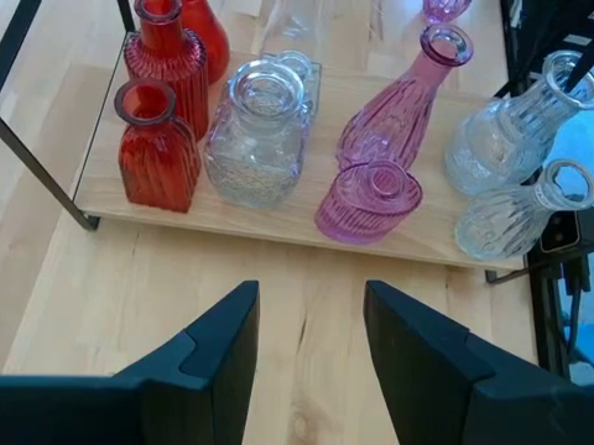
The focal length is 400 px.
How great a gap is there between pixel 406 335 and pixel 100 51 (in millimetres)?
479

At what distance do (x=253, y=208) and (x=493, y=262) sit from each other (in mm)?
225

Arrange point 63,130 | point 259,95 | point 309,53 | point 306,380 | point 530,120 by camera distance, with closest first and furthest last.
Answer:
point 259,95, point 530,120, point 306,380, point 63,130, point 309,53

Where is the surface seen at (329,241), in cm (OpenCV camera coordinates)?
(2.8, 1.7, 35.1)

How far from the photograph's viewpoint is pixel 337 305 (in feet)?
1.241

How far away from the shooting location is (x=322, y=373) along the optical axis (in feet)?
1.160

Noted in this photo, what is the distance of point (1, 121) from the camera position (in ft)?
0.677

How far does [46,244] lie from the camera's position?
347 millimetres

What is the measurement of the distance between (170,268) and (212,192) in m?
0.082

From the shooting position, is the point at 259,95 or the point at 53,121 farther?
the point at 53,121

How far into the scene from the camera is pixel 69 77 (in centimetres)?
41.4

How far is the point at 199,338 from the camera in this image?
0.230ft

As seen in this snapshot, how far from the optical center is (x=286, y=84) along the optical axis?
247 millimetres

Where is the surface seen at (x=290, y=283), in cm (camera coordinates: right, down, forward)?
(-0.7, 5.8, 37.8)

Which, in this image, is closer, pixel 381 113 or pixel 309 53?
pixel 381 113

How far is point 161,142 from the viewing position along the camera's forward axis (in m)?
0.267

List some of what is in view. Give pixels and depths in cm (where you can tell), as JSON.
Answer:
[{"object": "pale smooth wooden shelf", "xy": [244, 223], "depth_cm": 34.3}, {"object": "ribbed red glass vases", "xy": [149, 157]}]

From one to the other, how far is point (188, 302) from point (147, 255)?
0.058 m
